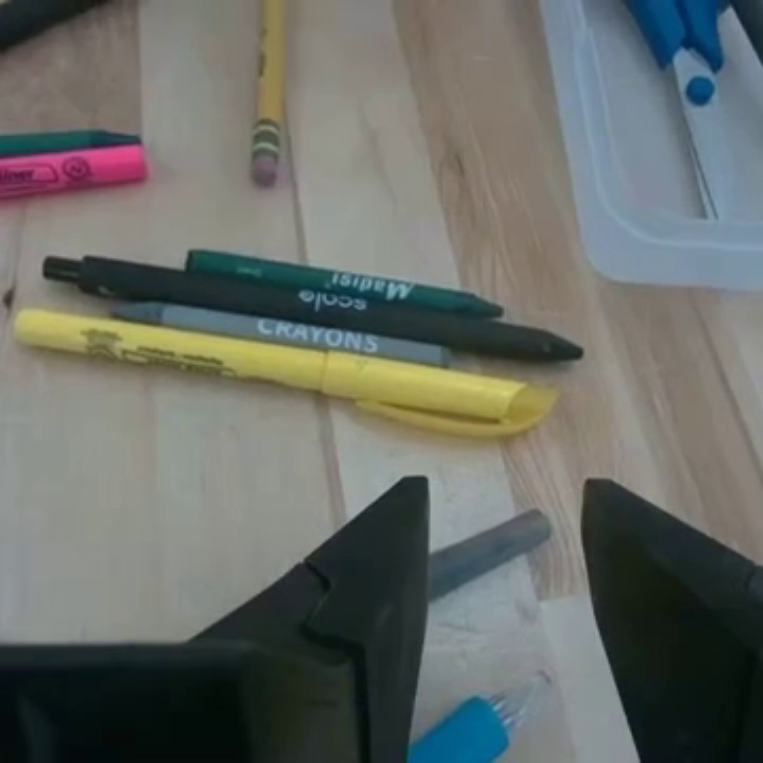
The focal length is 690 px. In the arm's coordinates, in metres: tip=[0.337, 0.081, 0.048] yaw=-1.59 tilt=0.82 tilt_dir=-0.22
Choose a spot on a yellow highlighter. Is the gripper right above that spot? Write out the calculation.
Yellow highlighter: pixel (463, 403)
Spot straight below the gripper: (430, 576)
Gap right in the picture ≈ 0.006 m
Gap up in the picture ≈ 0.043 m
Picture right, in the arm's axes = (cos(yaw), sin(yaw)) = (cos(-1.59), sin(-1.59)) = (-0.019, -1.000)
Picture up, in the arm's axes = (-sin(yaw), cos(yaw)) = (1.000, -0.019)
Move = gap right · picture right + gap up · picture up = 0.006 · (-0.019, -1.000) + 0.043 · (1.000, -0.019) = (0.043, -0.007) m
Goal = tip + move = (0.337, 0.081) + (0.043, -0.007) = (0.380, 0.074) m
Distance to move = √(0.043² + (-0.007)²) = 0.044 m
Lined up (within 0.02 m)? 0.044 ≥ 0.02, so no
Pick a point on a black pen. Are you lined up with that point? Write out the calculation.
Black pen: pixel (104, 276)
Spot straight below the gripper: (430, 576)
Gap right in the picture ≈ -0.087 m
Gap up in the picture ≈ 0.069 m
Picture right, in the arm's axes = (cos(yaw), sin(yaw)) = (cos(-1.59), sin(-1.59)) = (-0.019, -1.000)
Picture up, in the arm's axes = (-sin(yaw), cos(yaw)) = (1.000, -0.019)
Move = gap right · picture right + gap up · picture up = -0.087 · (-0.019, -1.000) + 0.069 · (1.000, -0.019) = (0.071, 0.086) m
Goal = tip + move = (0.337, 0.081) + (0.071, 0.086) = (0.408, 0.167) m
Distance to move = √(0.071² + 0.086²) = 0.112 m
Lined up (within 0.02 m)? 0.112 ≥ 0.02, so no
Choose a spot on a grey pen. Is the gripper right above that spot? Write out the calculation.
Grey pen: pixel (244, 327)
Spot straight below the gripper: (430, 576)
Gap right in the picture ≈ -0.051 m
Gap up in the picture ≈ 0.060 m
Picture right, in the arm's axes = (cos(yaw), sin(yaw)) = (cos(-1.59), sin(-1.59)) = (-0.019, -1.000)
Picture up, in the arm's axes = (-sin(yaw), cos(yaw)) = (1.000, -0.019)
Move = gap right · picture right + gap up · picture up = -0.051 · (-0.019, -1.000) + 0.060 · (1.000, -0.019) = (0.061, 0.050) m
Goal = tip + move = (0.337, 0.081) + (0.061, 0.050) = (0.398, 0.131) m
Distance to move = √(0.061² + 0.050²) = 0.079 m
Lined up (within 0.02 m)? 0.079 ≥ 0.02, so no
